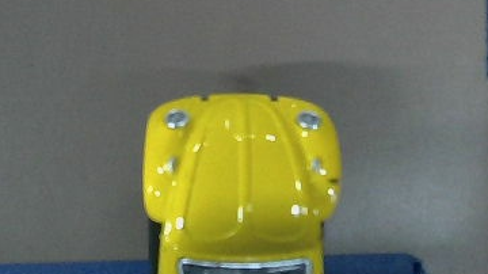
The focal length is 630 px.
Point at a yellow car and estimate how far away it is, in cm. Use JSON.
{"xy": [240, 167], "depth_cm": 14.7}
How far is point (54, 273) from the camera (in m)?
0.189
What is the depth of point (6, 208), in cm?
18.8
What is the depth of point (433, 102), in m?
0.189
